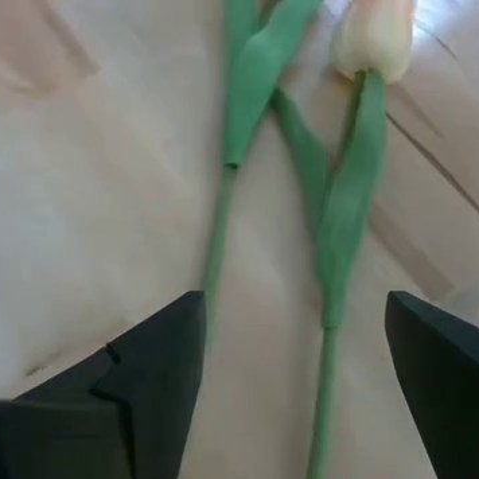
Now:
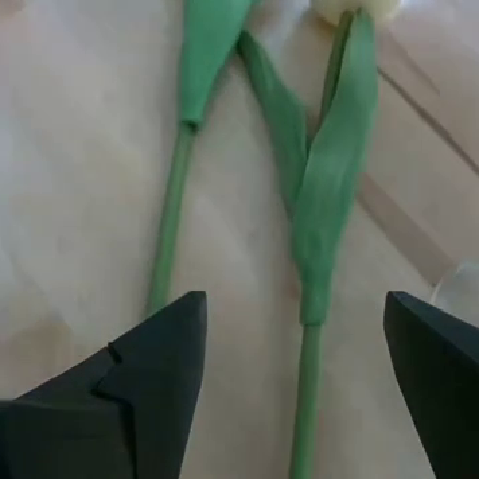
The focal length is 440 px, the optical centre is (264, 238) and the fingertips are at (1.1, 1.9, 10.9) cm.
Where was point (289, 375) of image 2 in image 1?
[310, 373]
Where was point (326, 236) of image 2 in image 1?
[343, 256]
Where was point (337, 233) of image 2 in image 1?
[352, 253]
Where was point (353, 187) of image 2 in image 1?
[367, 220]
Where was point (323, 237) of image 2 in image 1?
[341, 257]
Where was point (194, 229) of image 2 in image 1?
[235, 252]
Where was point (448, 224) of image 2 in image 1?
[449, 251]
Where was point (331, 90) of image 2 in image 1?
[347, 137]
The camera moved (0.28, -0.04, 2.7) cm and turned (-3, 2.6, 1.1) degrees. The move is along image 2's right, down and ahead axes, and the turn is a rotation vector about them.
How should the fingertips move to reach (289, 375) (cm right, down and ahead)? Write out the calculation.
Match in image 1: (310, 373)
Lens distortion: small
Without the rotation = (310, 373) rotated by (3, -2.6, -1.1) degrees = (292, 347)
Disparity in y = 347 - 375 = -28 px
Pixels from centre = 347 - 238 = 109 px
Depth = (focal length · move down - pixels from centre · move ahead) / disparity = (440 · (-0.04) - 109 · 2.7) / (-28) = (-17.6 - 294.3) / (-28) = -311.9 / (-28) = 11.1 cm
Right of the camera = (x - centre x) · depth / focal length = (289 - 264) · 11.1 / 440 = 0.6 cm
Down from the camera = (y - centre y) · depth / focal length = (375 - 238) · 11.1 / 440 = 3.5 cm
From the fingertips = (right, down, depth) - fingertips = (0.6, 3.5, 11.1) - (1.1, 1.9, 10.9) = (-0.5, 1.6, 0.2) cm
Would the fingertips close on that exact spot? maybe
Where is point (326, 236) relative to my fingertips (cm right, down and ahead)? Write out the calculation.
Match in image 1: (343, 256)
Lens distortion: small
Without the rotation = (343, 256) rotated by (3, -2.6, -1.1) degrees = (323, 232)
Disparity in y = 232 - 236 = -4 px, too small to triangulate
Estimated depth ≈ 12.4 cm
Right of the camera = (x - centre x) · depth / focal length = (326 - 264) · 12.4 / 440 = 1.7 cm
Down from the camera = (y - centre y) · depth / focal length = (236 - 238) · 12.4 / 440 = -0.1 cm
From the fingertips = (right, down, depth) - fingertips = (1.7, -0.1, 12.4) - (1.1, 1.9, 10.9) = (0.6, -2.0, 1.5) cm
Would the fingertips close on that exact spot? no
